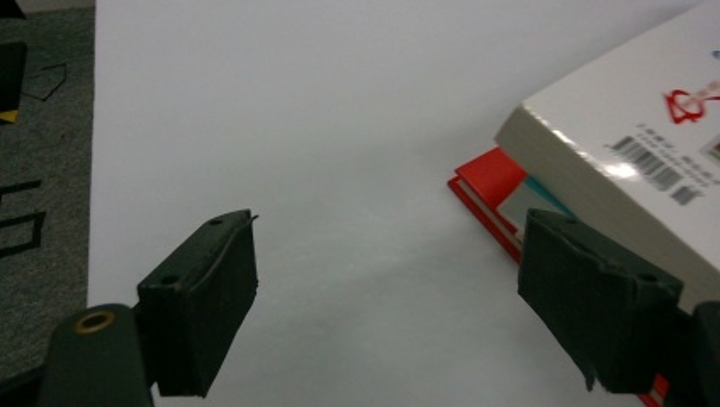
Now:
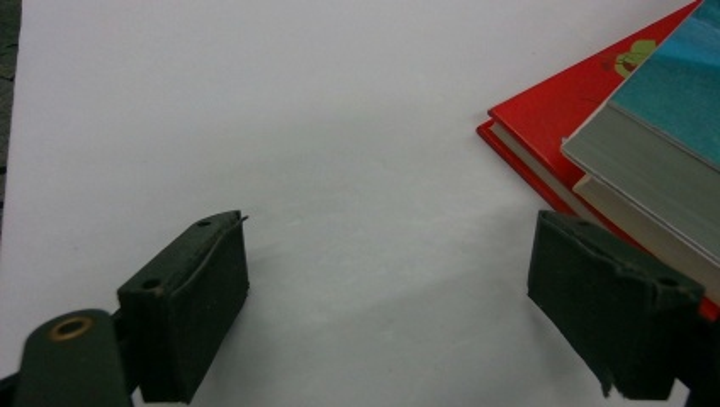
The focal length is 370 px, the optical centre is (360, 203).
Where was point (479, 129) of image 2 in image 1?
[449, 183]
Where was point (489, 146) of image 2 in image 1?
[457, 197]
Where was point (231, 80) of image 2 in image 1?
[254, 140]
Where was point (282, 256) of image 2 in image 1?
[291, 283]
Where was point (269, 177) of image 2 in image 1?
[282, 220]
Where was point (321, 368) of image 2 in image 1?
[317, 368]
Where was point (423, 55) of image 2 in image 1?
[409, 117]
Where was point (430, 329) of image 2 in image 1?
[400, 342]
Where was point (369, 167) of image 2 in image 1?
[360, 213]
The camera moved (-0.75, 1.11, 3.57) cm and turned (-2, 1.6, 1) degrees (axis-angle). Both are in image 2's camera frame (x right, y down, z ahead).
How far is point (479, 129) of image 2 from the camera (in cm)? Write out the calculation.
Same point in image 1: (449, 183)
Lens distortion: small
With the camera's turn undone = (449, 183) rotated by (2, -1.6, -1) degrees = (438, 169)
Disparity in x = 438 − 479 = -41 px
Pixels from centre = 438 − 360 = 78 px
Depth = (focal length × move right − pixels from centre × move ahead) / disparity = (370 × (-0.75) − 78 × 3.57) / (-41) = (-277.5 − 278.46) / (-41) = -555.96 / (-41) = 13.6 cm
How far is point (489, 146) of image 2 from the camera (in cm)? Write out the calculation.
Same point in image 1: (457, 197)
Lens distortion: small
With the camera's turn undone = (457, 197) rotated by (2, -1.6, -1) degrees = (446, 183)
Disparity in x = 446 − 489 = -43 px
Pixels from centre = 446 − 360 = 86 px
Depth = (focal length × move right − pixels from centre × move ahead) / disparity = (370 × (-0.75) − 86 × 3.57) / (-43) = (-277.5 − 307.02) / (-43) = -584.52 / (-43) = 13.6 cm
